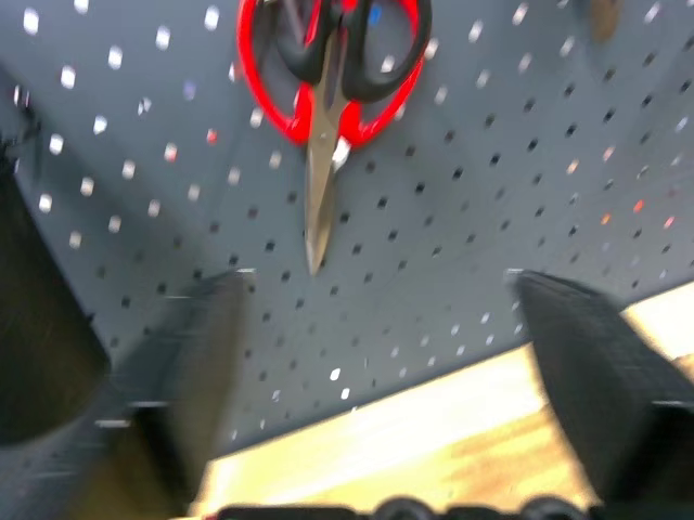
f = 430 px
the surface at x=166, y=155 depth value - 0.22 meters
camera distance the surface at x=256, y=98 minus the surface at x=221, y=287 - 0.12 meters
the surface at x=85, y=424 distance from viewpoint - 0.06 meters
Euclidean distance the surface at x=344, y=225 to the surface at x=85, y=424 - 0.21 meters
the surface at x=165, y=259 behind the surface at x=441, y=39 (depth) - 0.04 meters
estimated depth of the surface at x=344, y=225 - 0.26 meters
